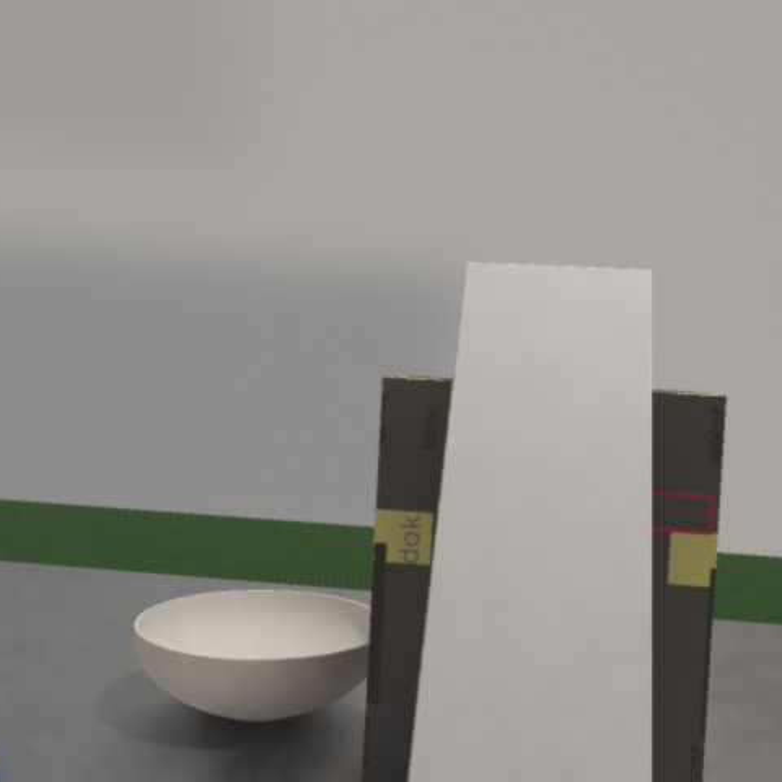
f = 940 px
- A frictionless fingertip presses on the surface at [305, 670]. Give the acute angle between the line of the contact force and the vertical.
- 84 deg.
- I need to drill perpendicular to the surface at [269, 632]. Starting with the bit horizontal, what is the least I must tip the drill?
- 40 deg.
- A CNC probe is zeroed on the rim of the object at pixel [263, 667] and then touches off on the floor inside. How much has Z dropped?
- 3.3 centimetres.
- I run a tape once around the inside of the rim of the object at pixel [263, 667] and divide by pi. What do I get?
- 11.1 centimetres.
